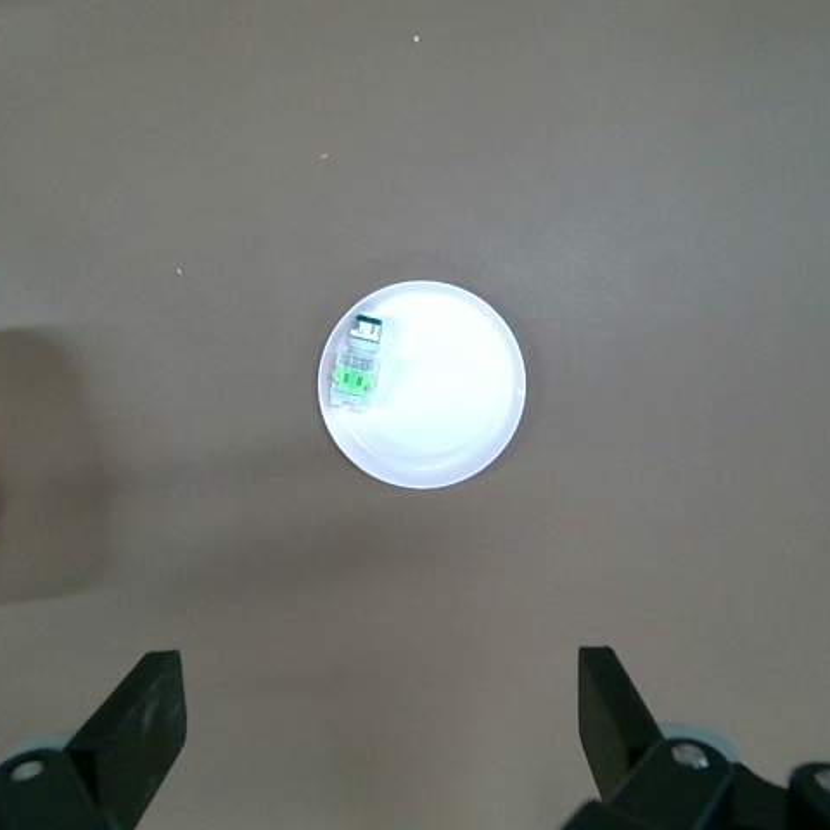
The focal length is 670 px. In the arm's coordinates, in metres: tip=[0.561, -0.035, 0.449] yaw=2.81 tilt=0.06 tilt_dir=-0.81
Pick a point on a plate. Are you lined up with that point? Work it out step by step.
Plate: pixel (434, 415)
Spot straight below the gripper: (433, 438)
Error right in the image ≈ 0.001 m
Error up in the image ≈ 0.021 m
Image right, in the arm's axes = (cos(yaw), sin(yaw)) = (cos(2.81), sin(2.81)) = (-0.946, 0.326)
Image up, in the arm's axes = (-sin(yaw), cos(yaw)) = (-0.326, -0.946)
Move = error right × image right + error up × image up = 0.001 × (-0.946, 0.326) + 0.021 × (-0.326, -0.946) = (-0.008, -0.020) m
Target = tip + move = (0.561, -0.035) + (-0.008, -0.020) = (0.553, -0.055) m
Length of the move = √((-0.008)² + (-0.020)²) = 0.022 m
Lined up (within 0.02 m)? 0.022 ≥ 0.02, so no
